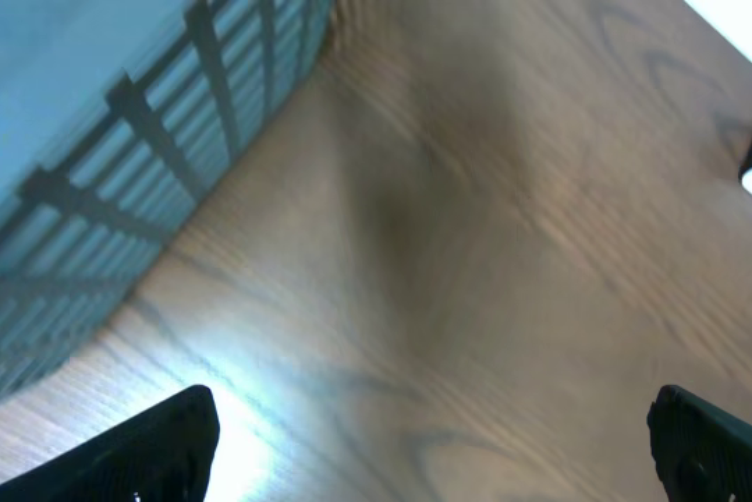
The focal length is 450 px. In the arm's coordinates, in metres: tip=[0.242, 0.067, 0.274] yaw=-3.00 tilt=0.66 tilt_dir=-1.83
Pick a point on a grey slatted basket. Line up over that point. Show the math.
Grey slatted basket: pixel (78, 232)
Where the gripper would land: (324, 342)
Error right in the image ≈ -0.114 m
Error up in the image ≈ 0.055 m
Image right, in the arm's axes = (cos(yaw), sin(yaw)) = (cos(-3.00), sin(-3.00)) = (-0.990, -0.141)
Image up, in the arm's axes = (-sin(yaw), cos(yaw)) = (0.141, -0.990)
Move = error right × image right + error up × image up = -0.114 × (-0.990, -0.141) + 0.055 × (0.141, -0.990) = (0.121, -0.038) m
New position = tip + move = (0.242, 0.067) + (0.121, -0.038) = (0.363, 0.029) m
Distance to move = √(0.121² + (-0.038)²) = 0.127 m
Lined up to begin with (within 0.02 m)? 0.127 ≥ 0.02, so no
